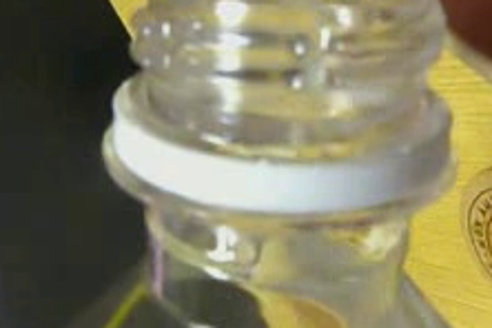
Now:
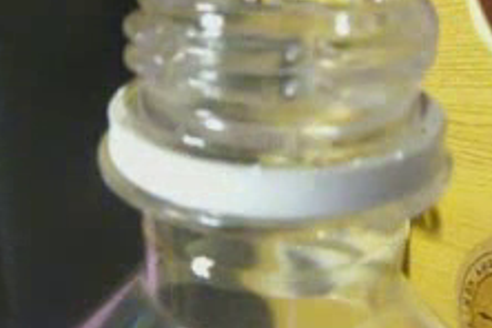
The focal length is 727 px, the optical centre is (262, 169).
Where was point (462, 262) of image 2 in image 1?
[461, 202]
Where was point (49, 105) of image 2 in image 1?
out of view
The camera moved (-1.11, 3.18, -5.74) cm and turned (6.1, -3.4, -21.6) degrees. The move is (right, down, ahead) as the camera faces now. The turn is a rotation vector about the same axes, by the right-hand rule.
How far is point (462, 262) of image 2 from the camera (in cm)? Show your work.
In image 1: (461, 202)
Lens distortion: too large to triangulate
Depth ≈ 38.0 cm
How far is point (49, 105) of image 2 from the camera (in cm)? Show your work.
In image 1: out of view, so can't triangulate
Depth ≈ 69.5 cm
